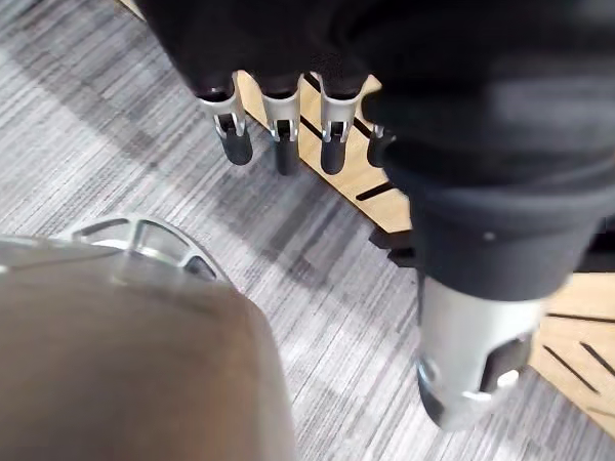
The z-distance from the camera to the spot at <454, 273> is 68 mm.
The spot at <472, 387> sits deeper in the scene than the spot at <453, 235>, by 20 mm.
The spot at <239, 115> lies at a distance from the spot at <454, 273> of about 126 mm.
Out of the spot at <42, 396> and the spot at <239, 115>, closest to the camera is the spot at <42, 396>.
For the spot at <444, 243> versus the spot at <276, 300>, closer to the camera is the spot at <444, 243>.
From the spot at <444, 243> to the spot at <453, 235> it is 4 mm.
